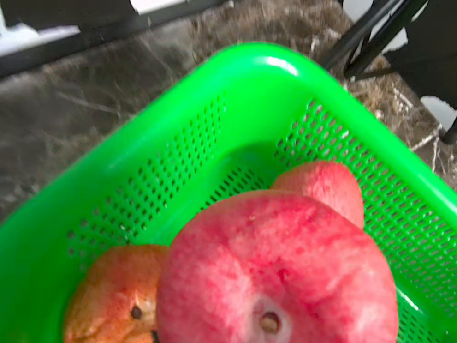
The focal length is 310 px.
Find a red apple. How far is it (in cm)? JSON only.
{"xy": [278, 300], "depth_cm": 8.2}
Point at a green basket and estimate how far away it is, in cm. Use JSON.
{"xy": [257, 113], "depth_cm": 26.0}
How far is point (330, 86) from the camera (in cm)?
24.4
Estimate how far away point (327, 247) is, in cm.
8.0
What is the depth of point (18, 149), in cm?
22.2
